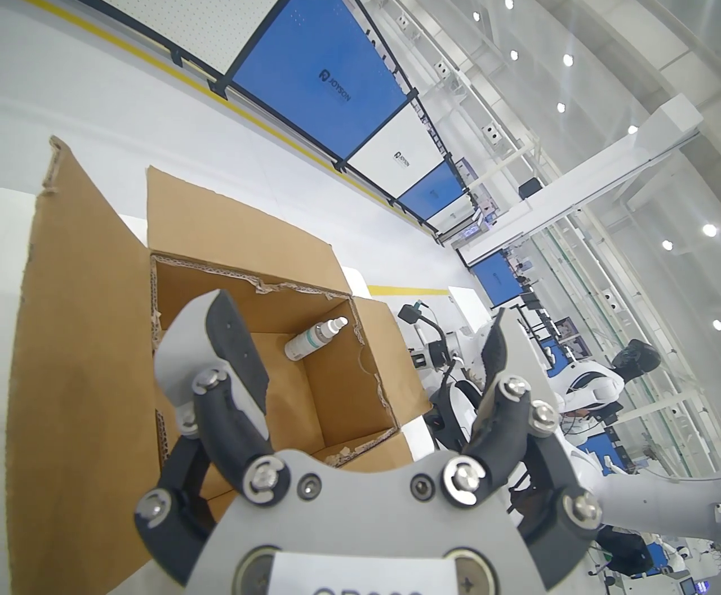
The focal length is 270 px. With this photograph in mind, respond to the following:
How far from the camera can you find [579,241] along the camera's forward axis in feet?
18.855

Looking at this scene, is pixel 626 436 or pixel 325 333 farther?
pixel 626 436

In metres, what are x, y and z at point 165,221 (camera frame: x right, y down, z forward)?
(-0.202, -0.077, 0.264)

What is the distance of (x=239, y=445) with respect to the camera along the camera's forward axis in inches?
2.65

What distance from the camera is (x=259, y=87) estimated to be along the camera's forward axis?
203.4cm

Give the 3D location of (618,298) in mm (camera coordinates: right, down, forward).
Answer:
(5311, 21, 5359)

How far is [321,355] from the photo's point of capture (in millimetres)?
496

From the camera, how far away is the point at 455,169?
392.9cm

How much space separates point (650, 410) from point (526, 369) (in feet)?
27.142

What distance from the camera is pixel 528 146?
5350mm

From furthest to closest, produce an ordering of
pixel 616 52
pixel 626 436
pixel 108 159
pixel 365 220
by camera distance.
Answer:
1. pixel 626 436
2. pixel 616 52
3. pixel 365 220
4. pixel 108 159

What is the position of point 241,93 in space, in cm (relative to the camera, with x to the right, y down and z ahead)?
(-96.7, -160.1, 202.0)

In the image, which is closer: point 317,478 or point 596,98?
point 317,478

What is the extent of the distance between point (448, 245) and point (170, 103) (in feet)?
17.056

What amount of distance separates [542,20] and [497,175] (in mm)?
2723

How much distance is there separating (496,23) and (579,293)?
18.978 ft

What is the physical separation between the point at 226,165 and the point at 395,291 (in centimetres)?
182.9

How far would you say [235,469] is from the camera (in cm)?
6.4

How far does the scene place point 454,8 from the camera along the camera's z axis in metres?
4.793

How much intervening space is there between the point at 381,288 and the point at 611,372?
5.855ft

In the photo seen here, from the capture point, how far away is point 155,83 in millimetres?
1461

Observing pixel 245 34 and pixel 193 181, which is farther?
pixel 245 34

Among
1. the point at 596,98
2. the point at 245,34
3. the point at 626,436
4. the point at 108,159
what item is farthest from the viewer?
the point at 626,436
